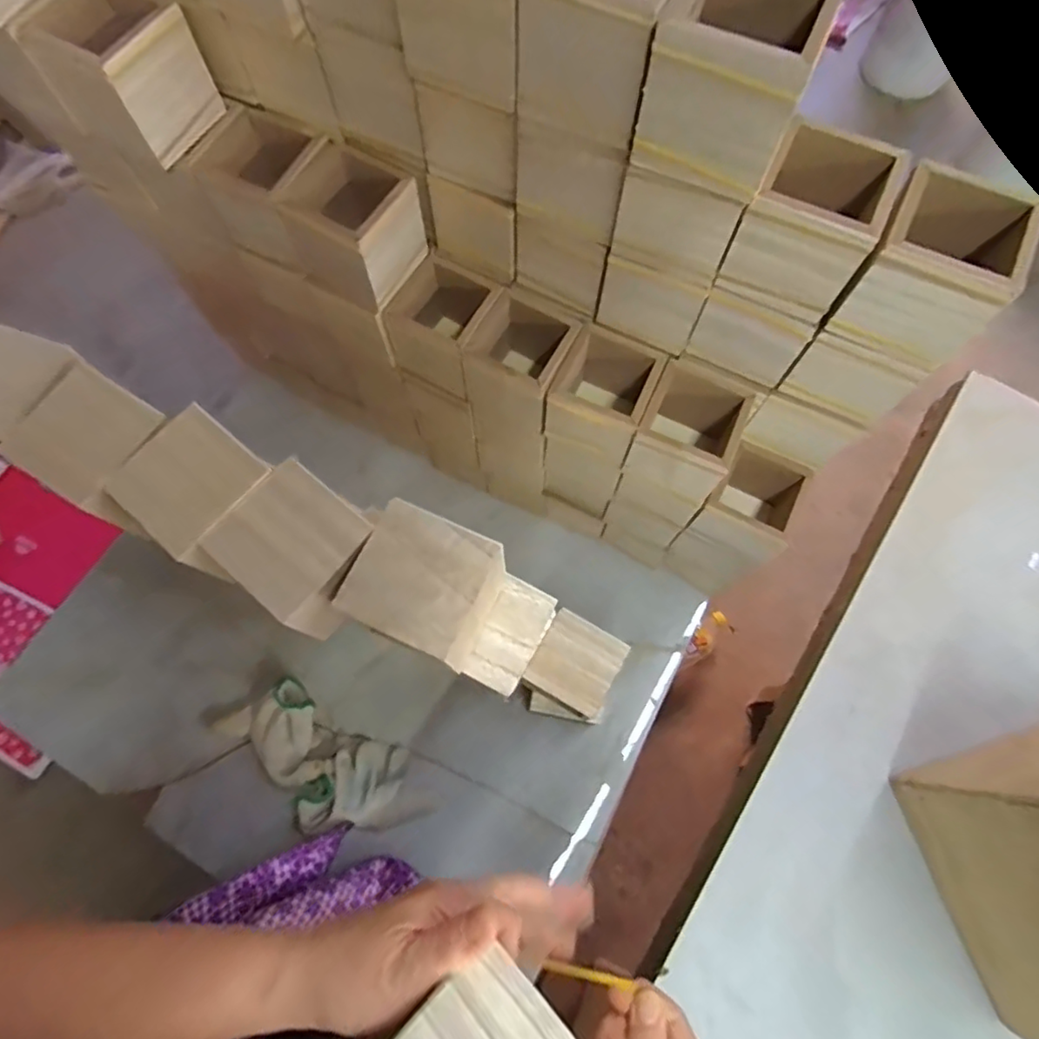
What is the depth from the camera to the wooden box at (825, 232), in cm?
45.9
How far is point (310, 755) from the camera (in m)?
0.76
